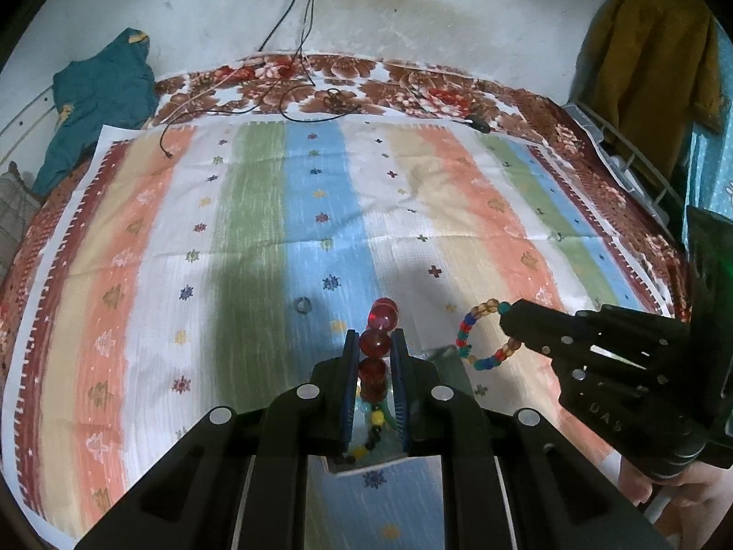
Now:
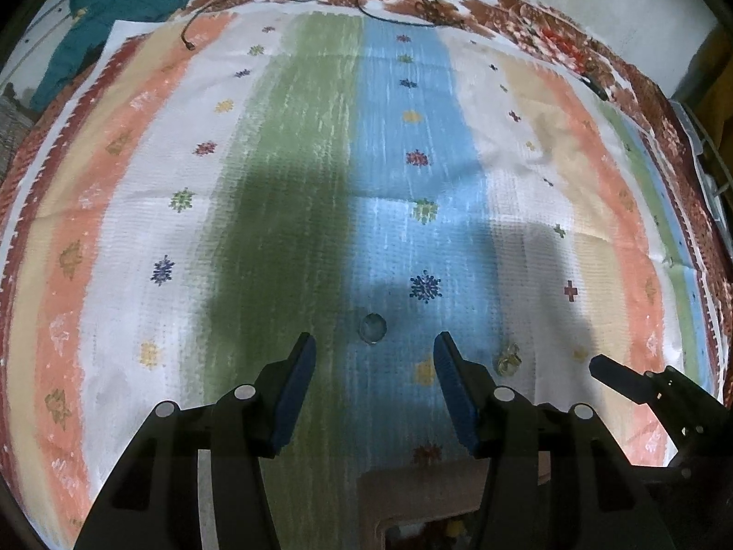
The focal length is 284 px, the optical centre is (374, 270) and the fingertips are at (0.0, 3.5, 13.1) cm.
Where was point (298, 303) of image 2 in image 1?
[263, 300]
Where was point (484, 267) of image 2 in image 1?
[366, 267]
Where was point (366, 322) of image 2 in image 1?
[300, 303]
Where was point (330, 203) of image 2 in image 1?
[274, 249]
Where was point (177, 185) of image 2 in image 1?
[187, 248]
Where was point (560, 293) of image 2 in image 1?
[425, 273]
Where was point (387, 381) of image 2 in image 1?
[316, 332]
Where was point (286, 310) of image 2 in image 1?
[257, 304]
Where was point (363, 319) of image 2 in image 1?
[298, 302]
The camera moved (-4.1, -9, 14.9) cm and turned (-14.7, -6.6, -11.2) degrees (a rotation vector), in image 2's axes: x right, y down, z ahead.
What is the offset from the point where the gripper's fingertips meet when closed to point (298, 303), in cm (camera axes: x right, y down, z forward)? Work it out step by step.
Match in image 1: (263, 300)
Lens distortion: small
Without the rotation = (263, 300) rotated by (14.7, 6.6, 11.2) degrees = (301, 209)
Shift in y = 209 - 303 = -94 px
Pixels from centre = 209 - 270 = -61 px
Depth = (focal length × move down - pixels from centre × move ahead) / shift = (284 × (-9) - (-61) × 14.9) / (-94) = (-2556 - (-908.9)) / (-94) = -1647.1 / (-94) = 17.5 cm
Right of the camera ≈ -4.9 cm
Down from the camera ≈ 2.1 cm
Offset = (right, down, depth) - fingertips = (-4.9, 2.1, 17.5) - (0.0, 3.5, 13.1) = (-4.9, -1.4, 4.4) cm
Between the fingers? no
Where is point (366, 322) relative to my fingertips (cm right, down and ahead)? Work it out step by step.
Match in image 1: (300, 303)
Lens distortion: small
Without the rotation = (300, 303) rotated by (14.7, 6.6, 11.2) degrees = (336, 218)
Shift in y = 218 - 322 = -104 px
Pixels from centre = 218 - 270 = -52 px
Depth = (focal length × move down - pixels from centre × move ahead) / shift = (284 × (-9) - (-52) × 14.9) / (-104) = (-2556 - (-774.8)) / (-104) = -1781.2 / (-104) = 17.1 cm
Right of the camera = (x - centre x) × depth / focal length = (366 - 374) × 17.1 / 284 = -0.5 cm
Down from the camera = (y - centre y) × depth / focal length = (322 - 270) × 17.1 / 284 = 3.1 cm
Offset = (right, down, depth) - fingertips = (-0.5, 3.1, 17.1) - (0.0, 3.5, 13.1) = (-0.5, -0.4, 4.0) cm
Between the fingers? no
